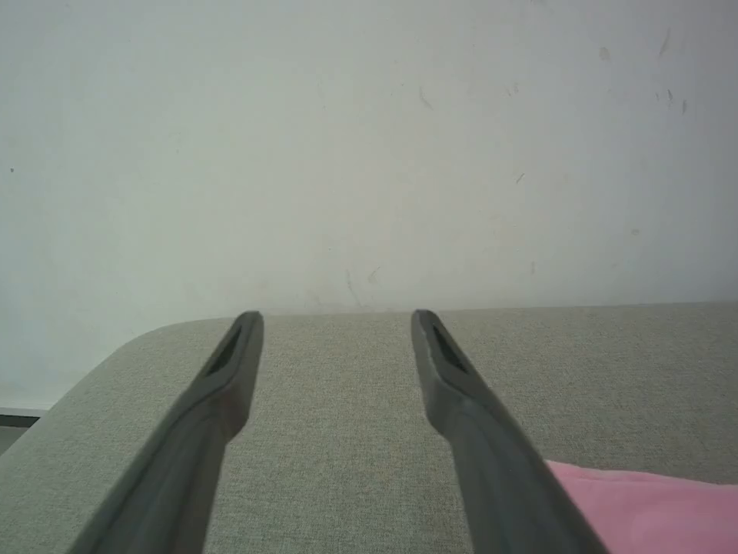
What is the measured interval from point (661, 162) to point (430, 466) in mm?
443

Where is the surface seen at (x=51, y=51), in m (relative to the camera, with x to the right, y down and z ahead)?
(-0.407, -0.289, 0.439)

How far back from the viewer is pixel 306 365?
1.141 ft

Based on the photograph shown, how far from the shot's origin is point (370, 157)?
1.544ft

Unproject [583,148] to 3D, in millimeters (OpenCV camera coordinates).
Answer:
(249, -150, 443)

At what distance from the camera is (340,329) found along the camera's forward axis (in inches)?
15.51

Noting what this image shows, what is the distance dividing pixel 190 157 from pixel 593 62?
49.4 cm

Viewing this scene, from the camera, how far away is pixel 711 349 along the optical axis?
0.992 feet

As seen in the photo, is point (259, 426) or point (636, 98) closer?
point (259, 426)

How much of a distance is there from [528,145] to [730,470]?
35.4 cm

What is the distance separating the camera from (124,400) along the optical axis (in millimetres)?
342

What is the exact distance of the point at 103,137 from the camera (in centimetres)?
48.5

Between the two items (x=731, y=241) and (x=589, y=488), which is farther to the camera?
(x=731, y=241)

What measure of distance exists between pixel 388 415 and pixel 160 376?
238 millimetres

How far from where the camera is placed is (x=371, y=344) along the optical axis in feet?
1.191

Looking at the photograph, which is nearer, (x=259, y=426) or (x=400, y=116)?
(x=259, y=426)

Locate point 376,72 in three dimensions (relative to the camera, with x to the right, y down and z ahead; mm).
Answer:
(8, -233, 424)

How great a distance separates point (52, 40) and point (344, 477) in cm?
60.6

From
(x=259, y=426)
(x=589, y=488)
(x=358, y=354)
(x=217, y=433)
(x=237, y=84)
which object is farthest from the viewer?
(x=237, y=84)

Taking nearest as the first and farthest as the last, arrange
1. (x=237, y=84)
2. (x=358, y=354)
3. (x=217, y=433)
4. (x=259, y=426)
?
(x=217, y=433)
(x=259, y=426)
(x=358, y=354)
(x=237, y=84)

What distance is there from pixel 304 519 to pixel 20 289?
713 mm

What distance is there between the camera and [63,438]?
308 mm

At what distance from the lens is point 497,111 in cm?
43.3
